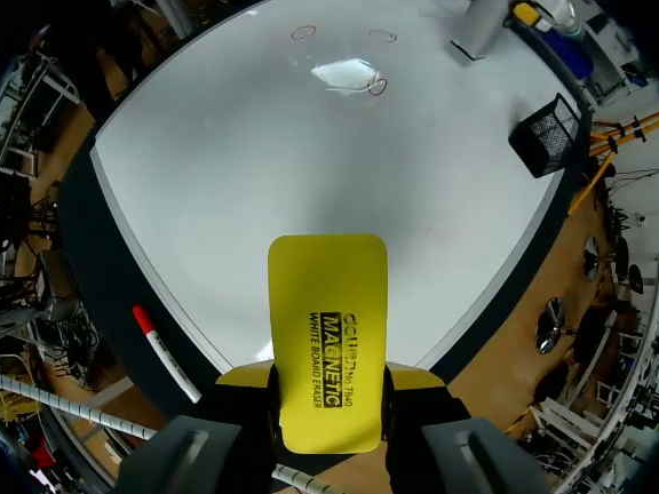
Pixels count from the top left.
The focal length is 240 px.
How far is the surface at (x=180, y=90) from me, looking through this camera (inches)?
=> 9.4
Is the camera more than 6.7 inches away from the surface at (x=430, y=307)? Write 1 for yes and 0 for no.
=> 1
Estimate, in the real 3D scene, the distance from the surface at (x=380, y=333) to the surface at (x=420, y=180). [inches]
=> 7.7
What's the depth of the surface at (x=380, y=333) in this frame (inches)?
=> 3.4
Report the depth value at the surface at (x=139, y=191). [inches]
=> 9.0
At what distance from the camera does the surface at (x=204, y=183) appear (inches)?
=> 9.1
